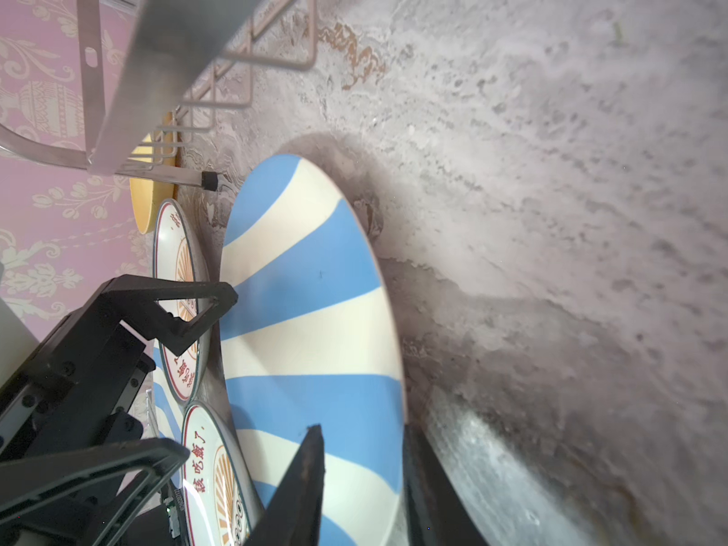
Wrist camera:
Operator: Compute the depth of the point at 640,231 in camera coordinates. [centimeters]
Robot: ~7 cm
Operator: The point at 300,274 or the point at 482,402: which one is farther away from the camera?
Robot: The point at 300,274
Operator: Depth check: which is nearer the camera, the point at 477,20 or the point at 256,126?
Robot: The point at 477,20
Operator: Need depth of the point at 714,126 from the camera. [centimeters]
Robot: ~6 cm
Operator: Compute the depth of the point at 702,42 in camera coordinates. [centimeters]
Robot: ~6 cm
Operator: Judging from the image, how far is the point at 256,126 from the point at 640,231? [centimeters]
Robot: ~21 cm
